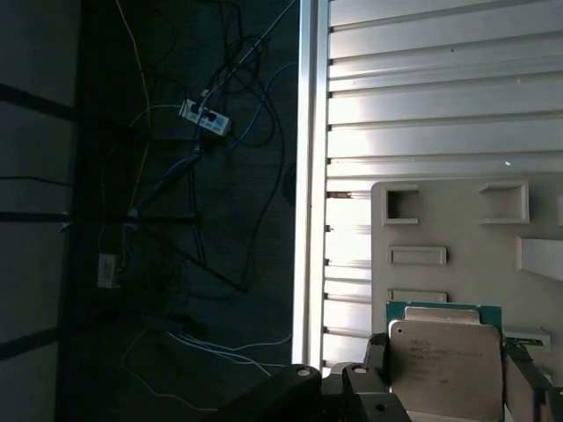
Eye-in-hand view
I want to know how far the surface at (76, 31) is from the camera. Use feet. No need to be exact. Reply in plain English. The surface at (76, 31) sits 5 feet from the camera.
How far is the surface at (261, 46) from me, looking through this camera, in feet? No need to be exact. Reply in plain English. The surface at (261, 46) has a depth from the camera of 4 feet.
Next: the surface at (249, 261) or the surface at (78, 396), which is closer to the camera? Reply in plain English. Weighing the surface at (249, 261) against the surface at (78, 396) for camera distance, the nearer is the surface at (249, 261).
Estimate how far from the lens the surface at (251, 42) is. Use feet. No need to be exact. Reply in plain English. Relative to the camera, the surface at (251, 42) sits at a depth of 4 feet.
